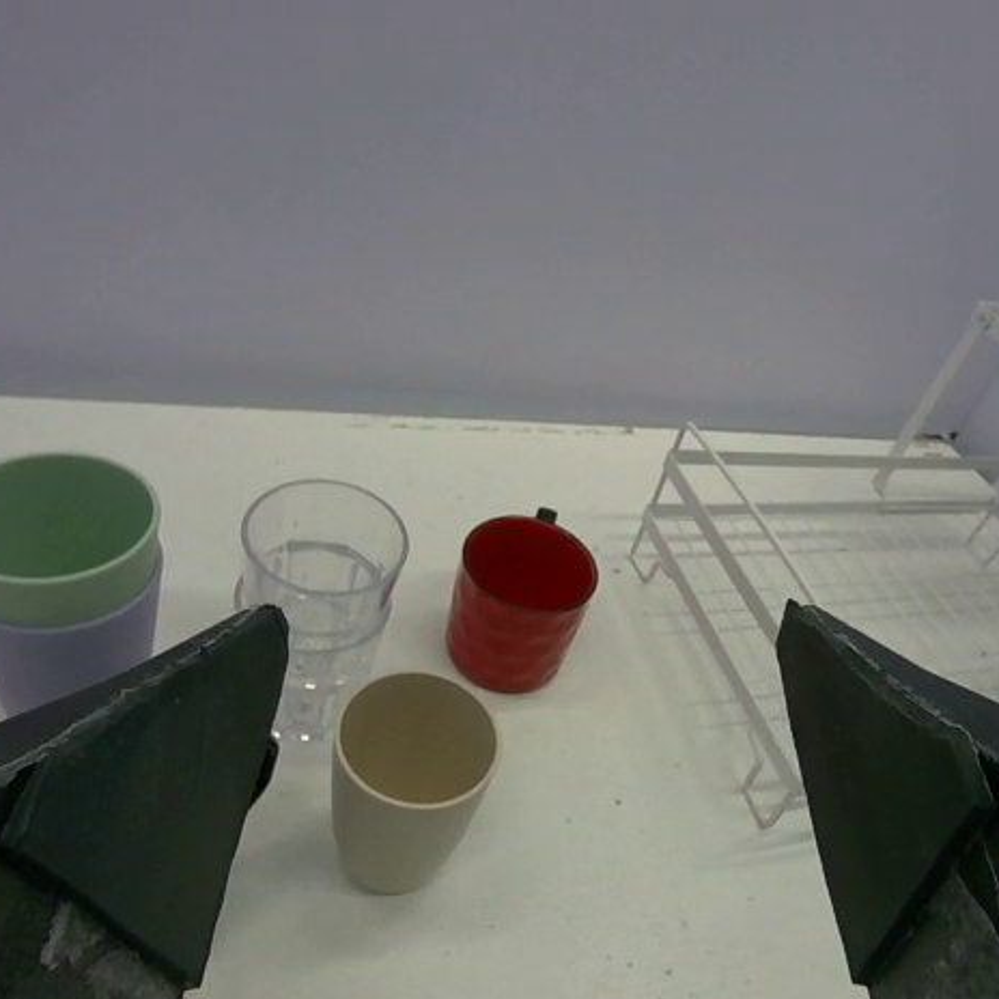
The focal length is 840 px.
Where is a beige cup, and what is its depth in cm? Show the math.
Location: (414, 780)
Edges: (415, 672), (415, 890)
Apparent size = 890 - 672 = 218 px
Physical size ≈ 11.2 cm
Distance = focal length · physical size / apparent size = 840 · 11.2 / 218 = 43.2 cm
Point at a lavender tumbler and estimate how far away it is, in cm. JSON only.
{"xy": [59, 657], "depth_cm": 36.5}
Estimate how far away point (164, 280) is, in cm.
66.0
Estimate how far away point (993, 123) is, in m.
0.783
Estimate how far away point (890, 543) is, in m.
0.821
